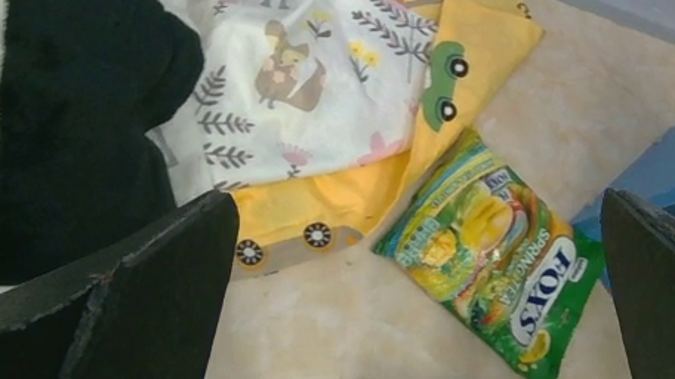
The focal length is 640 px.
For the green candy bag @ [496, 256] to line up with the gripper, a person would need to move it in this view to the left.
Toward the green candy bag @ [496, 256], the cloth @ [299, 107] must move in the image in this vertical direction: down.
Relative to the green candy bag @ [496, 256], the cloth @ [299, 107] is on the left in the image.
